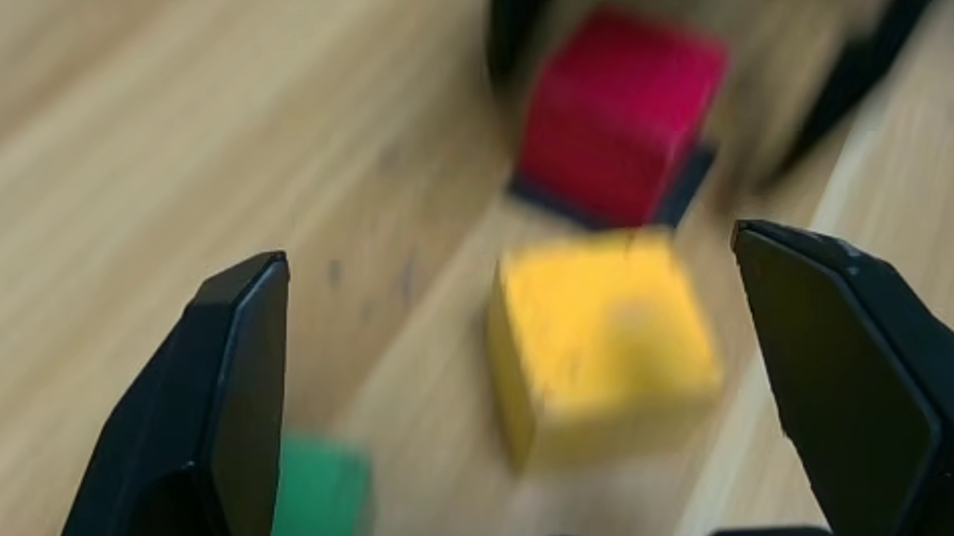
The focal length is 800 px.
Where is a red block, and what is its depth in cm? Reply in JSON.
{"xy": [624, 95], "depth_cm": 20.8}
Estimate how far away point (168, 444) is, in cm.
7.8
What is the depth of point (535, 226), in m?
0.226
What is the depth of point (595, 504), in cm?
18.2
